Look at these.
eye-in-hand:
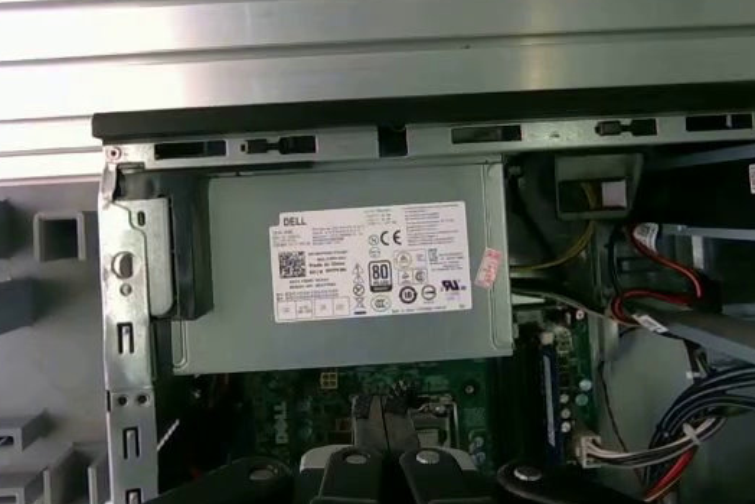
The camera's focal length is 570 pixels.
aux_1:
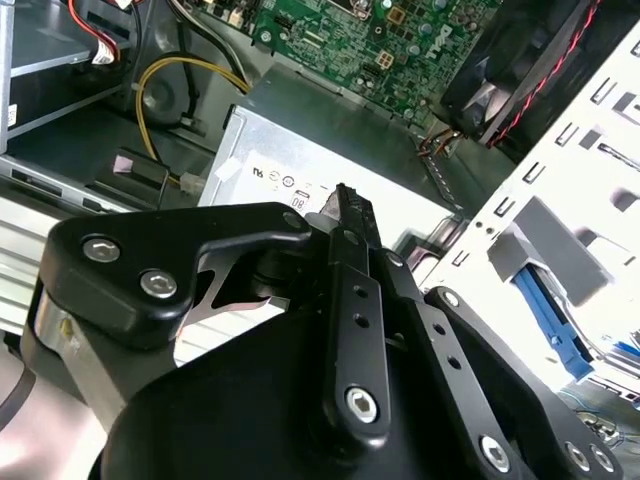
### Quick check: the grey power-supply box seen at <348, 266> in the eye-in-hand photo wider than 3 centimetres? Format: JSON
{"estimate": true}

